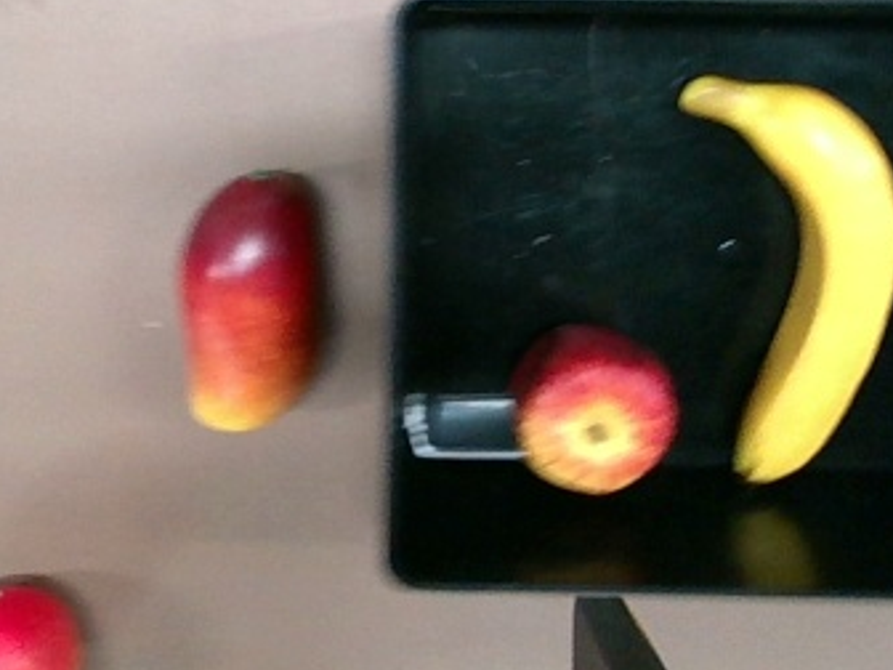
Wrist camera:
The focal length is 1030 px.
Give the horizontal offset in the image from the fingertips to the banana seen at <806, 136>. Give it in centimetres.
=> Right by 20.5 cm
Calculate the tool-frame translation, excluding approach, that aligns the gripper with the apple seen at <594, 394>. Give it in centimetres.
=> Right by 11.8 cm, down by 3.0 cm
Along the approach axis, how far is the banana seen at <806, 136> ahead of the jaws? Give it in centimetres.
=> 27.5 cm
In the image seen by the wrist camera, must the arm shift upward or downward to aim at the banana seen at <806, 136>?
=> Up
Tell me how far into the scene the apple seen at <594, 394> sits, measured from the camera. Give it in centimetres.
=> 43.9 cm
